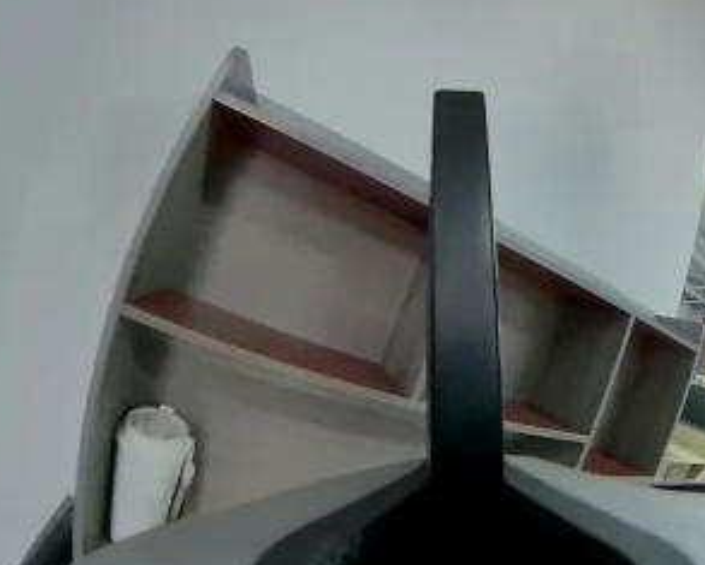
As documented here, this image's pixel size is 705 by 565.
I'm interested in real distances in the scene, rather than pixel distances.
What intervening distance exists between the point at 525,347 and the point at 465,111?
0.543 metres

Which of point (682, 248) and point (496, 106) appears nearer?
point (496, 106)

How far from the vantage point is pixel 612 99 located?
1.824 feet

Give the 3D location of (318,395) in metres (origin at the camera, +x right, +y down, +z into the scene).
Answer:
(-0.050, 0.154, 0.501)

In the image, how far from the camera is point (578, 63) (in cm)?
53.6

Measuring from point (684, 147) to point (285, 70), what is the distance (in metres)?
0.896

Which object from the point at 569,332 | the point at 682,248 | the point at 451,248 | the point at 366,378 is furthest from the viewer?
the point at 682,248

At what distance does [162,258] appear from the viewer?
1.311 feet

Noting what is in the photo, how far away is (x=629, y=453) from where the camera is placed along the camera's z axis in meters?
0.553

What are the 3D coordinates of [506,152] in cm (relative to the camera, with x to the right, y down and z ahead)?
(23.6, -21.2, 52.3)

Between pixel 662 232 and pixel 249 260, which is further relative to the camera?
pixel 662 232

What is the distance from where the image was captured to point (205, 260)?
46.8 centimetres

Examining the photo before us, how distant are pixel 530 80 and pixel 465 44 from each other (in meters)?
0.132

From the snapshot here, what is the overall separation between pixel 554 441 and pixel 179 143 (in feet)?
2.104

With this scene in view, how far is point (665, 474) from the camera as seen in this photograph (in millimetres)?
1343

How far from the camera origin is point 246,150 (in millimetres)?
462

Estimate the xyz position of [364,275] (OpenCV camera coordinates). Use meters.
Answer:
(0.016, -0.010, 0.501)

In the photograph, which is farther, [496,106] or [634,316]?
[496,106]

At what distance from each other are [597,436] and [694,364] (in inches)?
9.92

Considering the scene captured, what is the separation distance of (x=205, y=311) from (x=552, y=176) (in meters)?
0.559

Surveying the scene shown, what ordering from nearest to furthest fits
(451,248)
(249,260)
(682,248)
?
(451,248) → (249,260) → (682,248)

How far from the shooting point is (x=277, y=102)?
0.463 metres

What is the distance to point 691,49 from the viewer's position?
60.1cm
